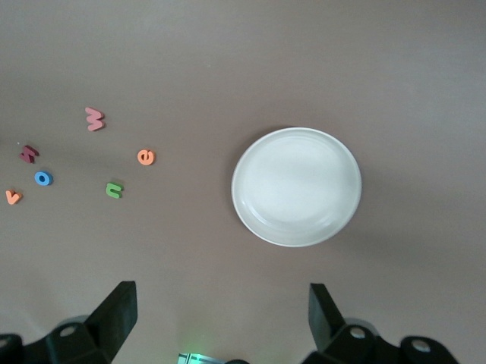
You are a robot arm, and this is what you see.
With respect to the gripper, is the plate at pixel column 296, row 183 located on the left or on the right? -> Right
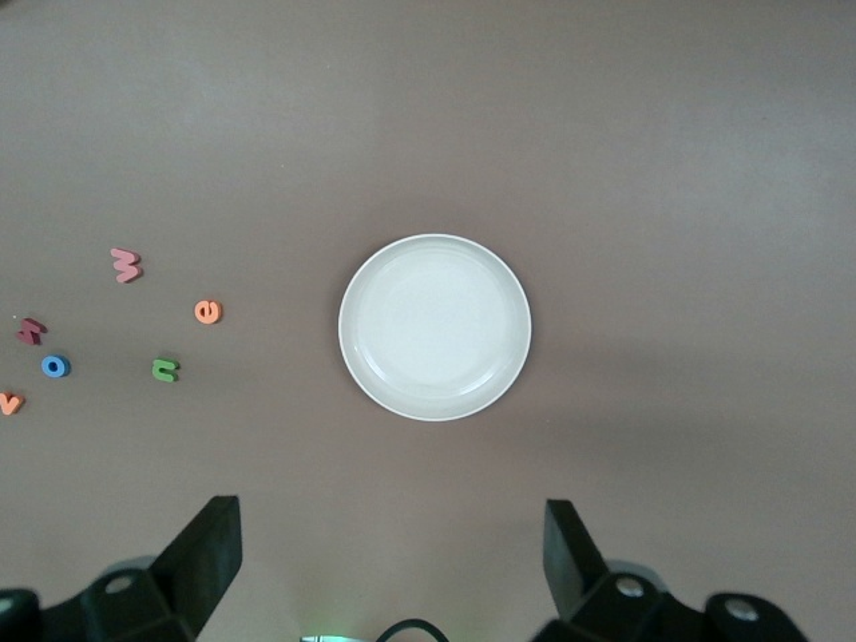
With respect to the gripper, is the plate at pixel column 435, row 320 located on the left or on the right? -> Right
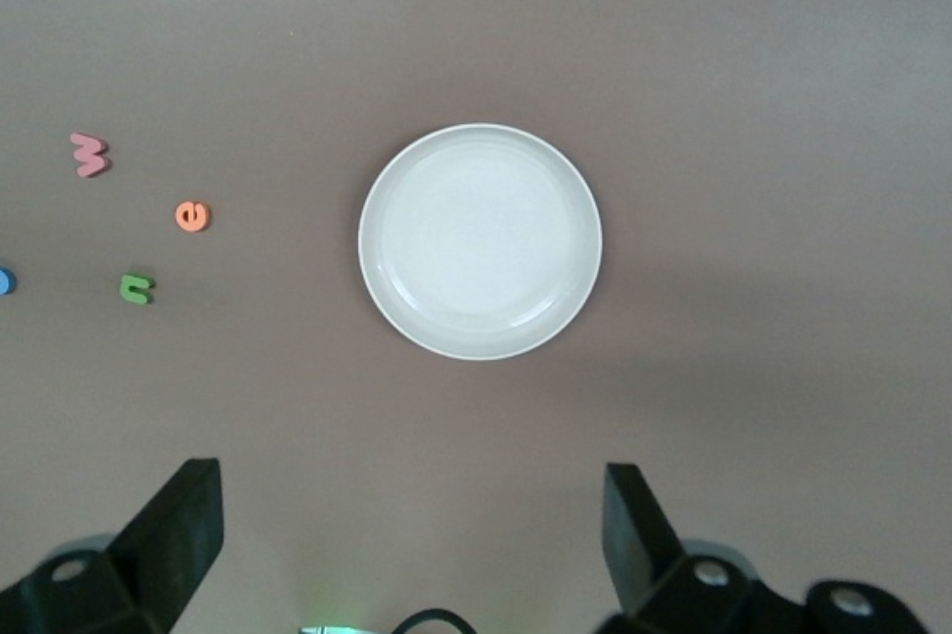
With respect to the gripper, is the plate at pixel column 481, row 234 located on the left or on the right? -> Right
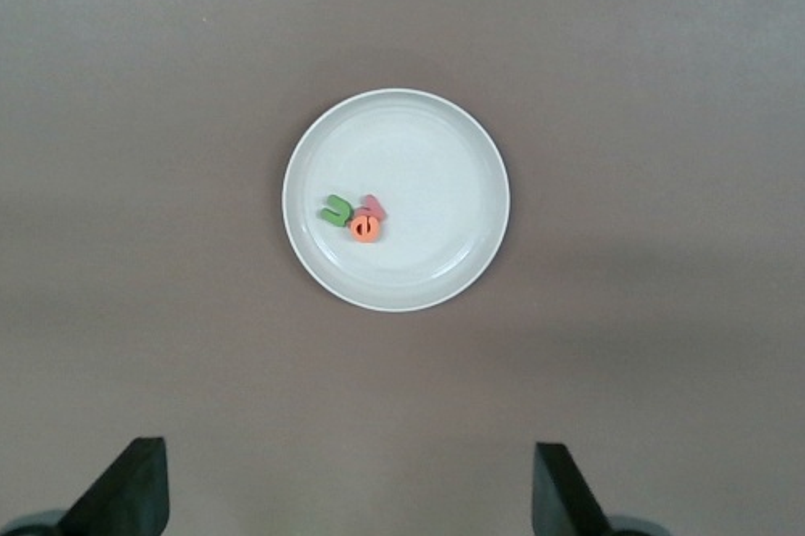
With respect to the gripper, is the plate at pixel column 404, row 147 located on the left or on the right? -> Right
